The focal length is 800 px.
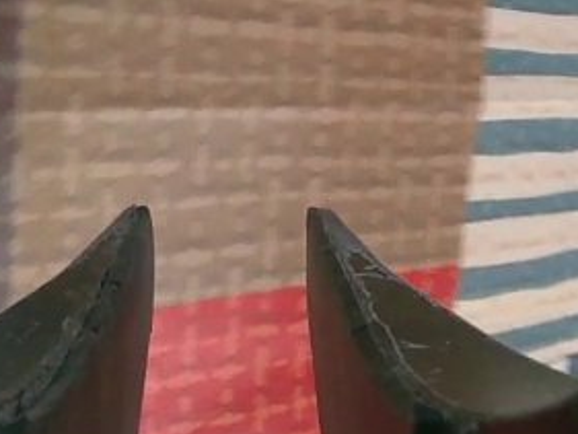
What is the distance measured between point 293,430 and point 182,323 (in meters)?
0.058

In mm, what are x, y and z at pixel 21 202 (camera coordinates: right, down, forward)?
(-64, -3, 189)

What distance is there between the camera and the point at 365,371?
0.082 m

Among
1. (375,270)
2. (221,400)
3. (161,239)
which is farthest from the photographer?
(221,400)

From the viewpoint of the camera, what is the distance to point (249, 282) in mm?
235

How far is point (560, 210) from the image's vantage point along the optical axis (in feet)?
1.021

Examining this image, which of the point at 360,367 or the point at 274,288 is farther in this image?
the point at 274,288

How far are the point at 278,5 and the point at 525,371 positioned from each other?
15.9 centimetres

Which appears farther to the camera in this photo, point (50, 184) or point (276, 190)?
point (276, 190)

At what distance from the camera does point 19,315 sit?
0.095 m

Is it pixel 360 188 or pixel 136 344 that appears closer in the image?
pixel 136 344

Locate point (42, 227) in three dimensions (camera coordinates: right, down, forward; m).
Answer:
(-0.061, 0.002, 0.194)

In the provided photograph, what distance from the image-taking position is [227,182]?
0.729 ft

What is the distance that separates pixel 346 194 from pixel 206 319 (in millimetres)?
58

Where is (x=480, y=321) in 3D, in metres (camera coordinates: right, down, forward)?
(0.068, 0.037, 0.299)

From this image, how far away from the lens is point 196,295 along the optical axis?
22.5 cm

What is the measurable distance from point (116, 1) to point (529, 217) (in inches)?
7.04

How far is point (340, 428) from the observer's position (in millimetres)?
102

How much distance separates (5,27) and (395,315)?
12.4 cm

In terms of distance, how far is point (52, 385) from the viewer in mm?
73

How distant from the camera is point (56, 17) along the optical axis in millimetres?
183

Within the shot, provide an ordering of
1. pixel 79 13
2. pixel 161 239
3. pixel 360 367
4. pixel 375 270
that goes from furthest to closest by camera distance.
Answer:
pixel 161 239 → pixel 79 13 → pixel 375 270 → pixel 360 367

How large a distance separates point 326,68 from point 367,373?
16.2 centimetres
